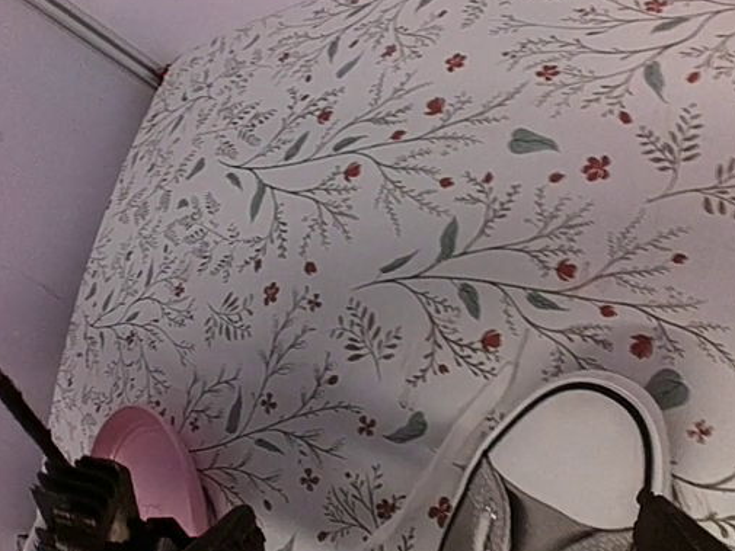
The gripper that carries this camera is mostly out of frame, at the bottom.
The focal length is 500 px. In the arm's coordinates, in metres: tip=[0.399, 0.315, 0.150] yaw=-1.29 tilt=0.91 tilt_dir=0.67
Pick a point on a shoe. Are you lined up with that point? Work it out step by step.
Shoe: pixel (536, 544)
Going straight down, the gripper lands at: (559, 498)
Gap right in the image: about -0.010 m
Gap up in the image: about -0.017 m
Image right, in the arm's axes = (cos(yaw), sin(yaw)) = (cos(-1.29), sin(-1.29)) = (0.277, -0.961)
Image up, in the arm's axes = (-sin(yaw), cos(yaw)) = (0.961, 0.277)
Move = gap right * image right + gap up * image up = -0.010 * (0.277, -0.961) + (-0.017) * (0.961, 0.277) = (-0.019, 0.005) m
Target = tip + move = (0.399, 0.315) + (-0.019, 0.005) = (0.380, 0.320) m
Distance to move = sqrt((-0.019)^2 + 0.005^2) = 0.01965 m
Lined up (within 0.02 m)? 0.01965 < 0.02, so yes
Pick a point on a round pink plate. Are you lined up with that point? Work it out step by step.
Round pink plate: pixel (136, 438)
Going straight down, the gripper lands at: (559, 498)
Gap right in the image: about -0.369 m
Gap up in the image: about 0.025 m
Image right, in the arm's axes = (cos(yaw), sin(yaw)) = (cos(-1.29), sin(-1.29)) = (0.277, -0.961)
Image up, in the arm's axes = (-sin(yaw), cos(yaw)) = (0.961, 0.277)
Move = gap right * image right + gap up * image up = -0.369 * (0.277, -0.961) + 0.025 * (0.961, 0.277) = (-0.078, 0.362) m
Target = tip + move = (0.399, 0.315) + (-0.078, 0.362) = (0.321, 0.677) m
Distance to move = sqrt((-0.078)^2 + 0.362^2) = 0.370 m
Lined up (within 0.02 m)? 0.370 >= 0.02, so no
